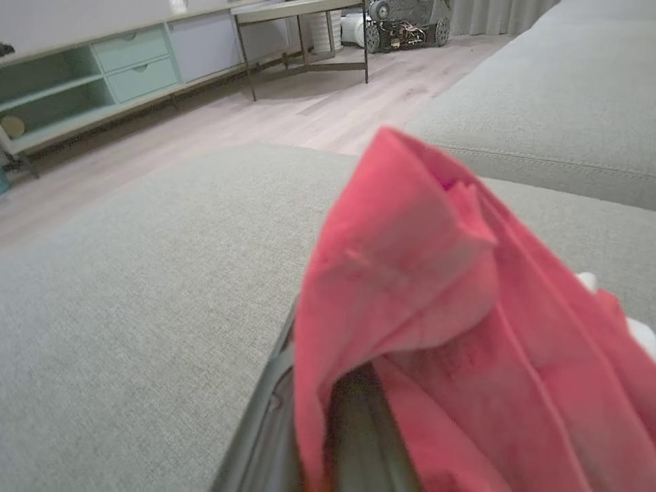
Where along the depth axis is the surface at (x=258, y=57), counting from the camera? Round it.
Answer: Its depth is about 254 cm.
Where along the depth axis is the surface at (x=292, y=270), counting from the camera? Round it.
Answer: Its depth is about 25 cm.
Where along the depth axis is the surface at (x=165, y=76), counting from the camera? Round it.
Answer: Its depth is about 200 cm.
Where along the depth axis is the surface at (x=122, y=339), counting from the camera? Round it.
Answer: Its depth is about 22 cm.
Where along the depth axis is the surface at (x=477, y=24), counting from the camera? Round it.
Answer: Its depth is about 316 cm.
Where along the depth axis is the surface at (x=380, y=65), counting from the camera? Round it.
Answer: Its depth is about 260 cm.
